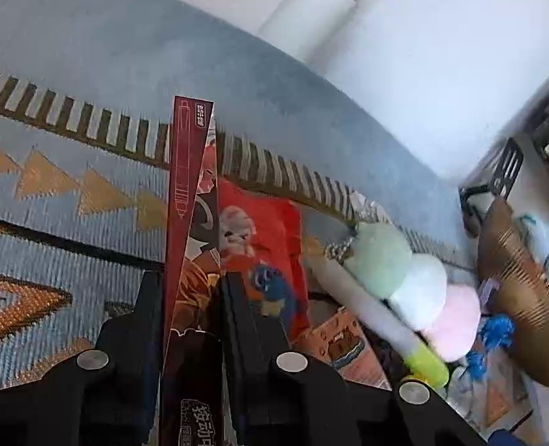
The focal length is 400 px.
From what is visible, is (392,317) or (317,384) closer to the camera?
(317,384)

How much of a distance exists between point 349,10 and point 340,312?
0.665ft

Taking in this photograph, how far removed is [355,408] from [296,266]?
0.112m

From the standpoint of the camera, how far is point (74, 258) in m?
0.131

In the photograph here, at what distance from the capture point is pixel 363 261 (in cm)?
23.0

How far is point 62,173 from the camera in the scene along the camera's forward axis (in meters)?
0.147

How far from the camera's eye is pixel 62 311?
117 mm

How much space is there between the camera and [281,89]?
0.279m

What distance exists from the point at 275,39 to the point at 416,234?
0.223 m

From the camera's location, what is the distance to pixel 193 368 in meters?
0.092

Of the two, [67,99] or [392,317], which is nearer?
[67,99]

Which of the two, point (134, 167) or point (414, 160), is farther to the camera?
point (414, 160)

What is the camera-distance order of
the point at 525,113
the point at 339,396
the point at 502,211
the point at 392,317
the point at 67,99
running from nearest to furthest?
the point at 339,396, the point at 67,99, the point at 392,317, the point at 502,211, the point at 525,113

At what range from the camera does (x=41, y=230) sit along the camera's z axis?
127 millimetres

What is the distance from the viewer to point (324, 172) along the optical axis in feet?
0.905

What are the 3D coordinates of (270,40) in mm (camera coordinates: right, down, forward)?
(1, -130, 269)

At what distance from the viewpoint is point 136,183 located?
173 mm

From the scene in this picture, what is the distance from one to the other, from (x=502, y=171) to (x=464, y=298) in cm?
37.4

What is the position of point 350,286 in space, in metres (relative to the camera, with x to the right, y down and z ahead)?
(0.041, 0.034, 0.212)

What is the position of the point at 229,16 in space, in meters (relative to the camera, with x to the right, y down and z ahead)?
(-0.033, -0.178, 0.314)

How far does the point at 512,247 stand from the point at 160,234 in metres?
0.365

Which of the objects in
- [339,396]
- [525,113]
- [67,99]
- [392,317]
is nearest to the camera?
[339,396]

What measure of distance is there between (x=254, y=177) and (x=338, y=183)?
0.266ft
